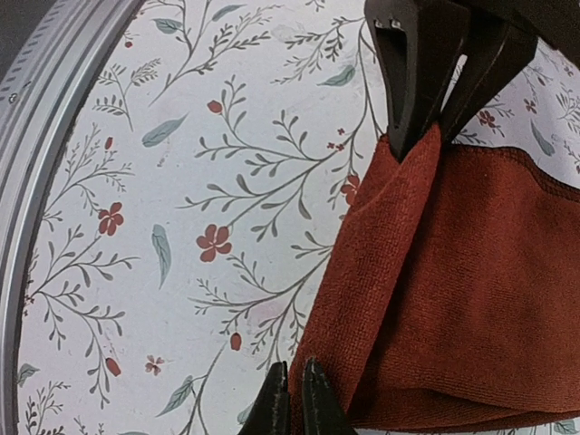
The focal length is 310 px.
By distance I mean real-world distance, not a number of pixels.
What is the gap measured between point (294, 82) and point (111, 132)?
0.115 metres

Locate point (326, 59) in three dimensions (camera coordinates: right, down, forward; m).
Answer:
(0.022, -0.096, 0.173)

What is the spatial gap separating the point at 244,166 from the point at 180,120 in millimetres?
50

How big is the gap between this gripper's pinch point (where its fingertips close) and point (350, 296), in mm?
32

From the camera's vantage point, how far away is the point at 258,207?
14.9 cm

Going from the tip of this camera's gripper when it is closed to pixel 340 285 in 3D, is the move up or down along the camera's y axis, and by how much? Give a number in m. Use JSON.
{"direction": "up", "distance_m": 0.028}

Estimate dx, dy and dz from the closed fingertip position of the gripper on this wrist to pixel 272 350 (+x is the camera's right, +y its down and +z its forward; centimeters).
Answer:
(-1.0, 0.9, 3.8)

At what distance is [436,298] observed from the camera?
122 mm

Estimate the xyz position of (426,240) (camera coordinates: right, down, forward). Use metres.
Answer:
(0.061, 0.011, 0.130)

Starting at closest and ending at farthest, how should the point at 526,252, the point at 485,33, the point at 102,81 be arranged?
the point at 485,33, the point at 526,252, the point at 102,81

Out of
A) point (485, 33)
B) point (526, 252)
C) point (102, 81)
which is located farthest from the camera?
point (102, 81)

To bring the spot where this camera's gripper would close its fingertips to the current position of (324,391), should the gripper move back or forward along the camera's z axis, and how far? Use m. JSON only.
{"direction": "back", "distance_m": 0.022}

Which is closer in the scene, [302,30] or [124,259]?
[124,259]

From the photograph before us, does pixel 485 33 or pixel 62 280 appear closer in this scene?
pixel 485 33

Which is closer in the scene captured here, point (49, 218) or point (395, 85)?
point (395, 85)

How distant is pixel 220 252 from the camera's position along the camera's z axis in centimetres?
14.4

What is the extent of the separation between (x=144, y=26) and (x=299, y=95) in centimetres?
14.4

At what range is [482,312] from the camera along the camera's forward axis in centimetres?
12.0

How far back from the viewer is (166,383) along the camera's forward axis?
12.7 cm

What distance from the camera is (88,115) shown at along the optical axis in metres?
0.169

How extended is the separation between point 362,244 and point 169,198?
10.1 cm

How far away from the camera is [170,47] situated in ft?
0.593

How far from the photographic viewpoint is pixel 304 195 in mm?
150

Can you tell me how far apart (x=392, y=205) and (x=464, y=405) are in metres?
0.098

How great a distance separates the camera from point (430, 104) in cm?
10.9

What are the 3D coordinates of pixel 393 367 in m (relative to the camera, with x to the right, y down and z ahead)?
(0.042, 0.062, 0.112)

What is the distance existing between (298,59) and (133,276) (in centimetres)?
15.6
